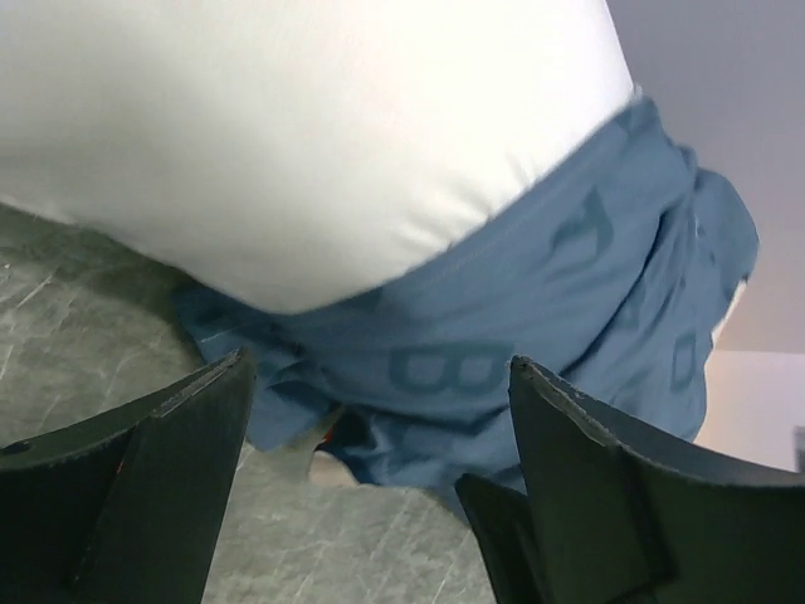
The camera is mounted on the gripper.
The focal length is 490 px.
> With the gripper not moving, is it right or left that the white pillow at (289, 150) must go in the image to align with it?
right
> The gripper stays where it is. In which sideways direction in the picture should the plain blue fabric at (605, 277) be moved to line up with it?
left
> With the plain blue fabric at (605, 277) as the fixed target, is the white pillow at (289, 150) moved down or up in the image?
down
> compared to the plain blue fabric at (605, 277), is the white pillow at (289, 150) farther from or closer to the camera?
closer
